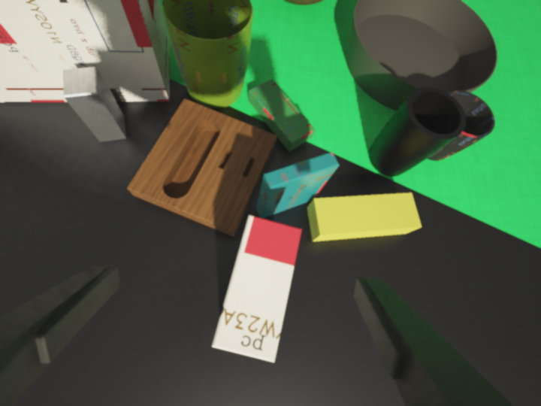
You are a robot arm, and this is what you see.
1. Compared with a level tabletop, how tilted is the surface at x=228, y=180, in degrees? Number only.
0
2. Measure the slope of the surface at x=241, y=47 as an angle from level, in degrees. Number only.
89
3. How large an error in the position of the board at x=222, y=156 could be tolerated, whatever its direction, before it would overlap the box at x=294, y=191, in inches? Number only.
0.3
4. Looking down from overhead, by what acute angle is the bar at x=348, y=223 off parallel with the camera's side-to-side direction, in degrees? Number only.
6
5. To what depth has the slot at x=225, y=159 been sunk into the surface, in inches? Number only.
0.3
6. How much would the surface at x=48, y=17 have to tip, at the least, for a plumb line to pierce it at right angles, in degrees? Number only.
90
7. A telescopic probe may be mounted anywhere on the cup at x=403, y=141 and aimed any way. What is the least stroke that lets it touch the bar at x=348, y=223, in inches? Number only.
0.9
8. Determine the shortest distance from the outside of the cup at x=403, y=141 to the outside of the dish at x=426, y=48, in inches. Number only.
1.2
